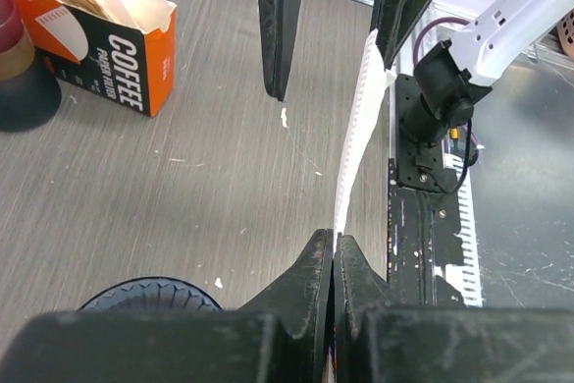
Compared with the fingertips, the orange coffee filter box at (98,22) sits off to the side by 221 mm left.
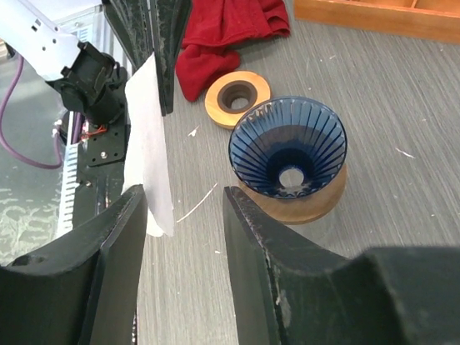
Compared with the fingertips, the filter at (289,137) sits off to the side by 97 mm right.
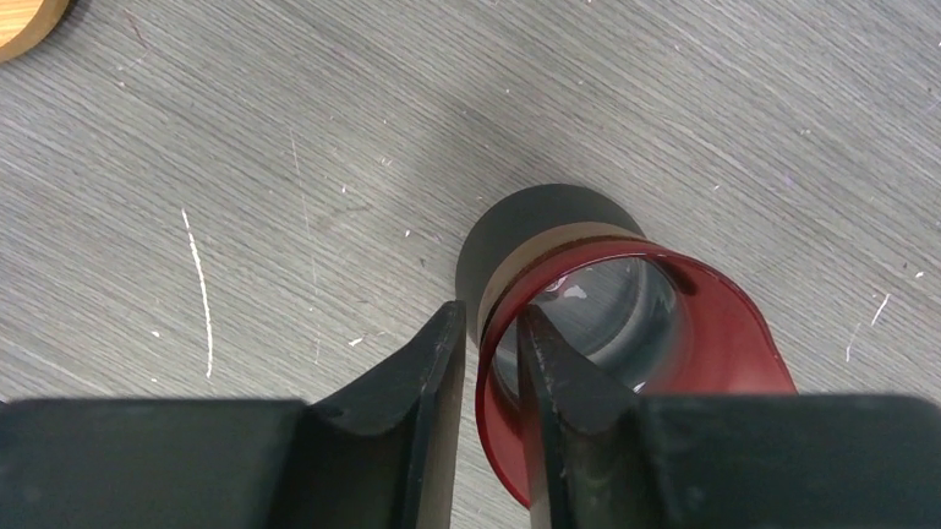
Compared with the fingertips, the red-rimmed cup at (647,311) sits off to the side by 74 mm right.
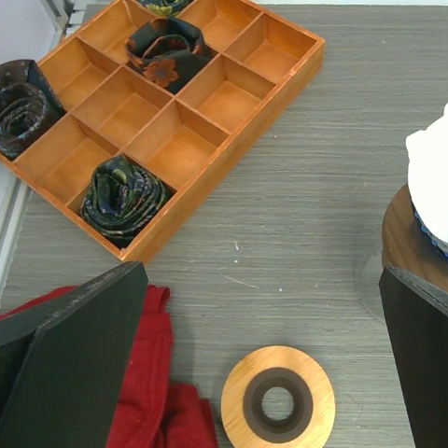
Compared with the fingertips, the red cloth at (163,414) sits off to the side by 87 mm left.
